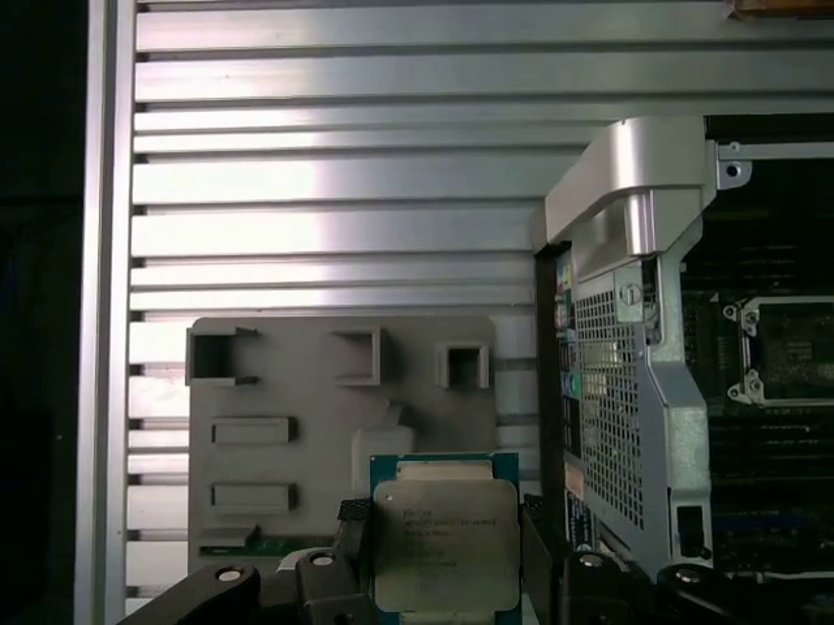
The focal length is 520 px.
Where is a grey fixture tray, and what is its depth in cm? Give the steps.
Pixel: (280, 391)
Edges: (190, 442), (497, 437)
Size in the image = √((497 − 190)² + (442 − 437)²) = 307 px
True size ≈ 22.0 cm
Depth = focal length × true size / size in the image = 520 × 22.0 / 307 = 37.3 cm
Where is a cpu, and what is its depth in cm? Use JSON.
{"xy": [445, 546], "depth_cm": 15.0}
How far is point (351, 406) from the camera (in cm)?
37.0
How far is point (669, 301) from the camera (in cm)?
22.1
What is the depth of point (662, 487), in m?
0.206
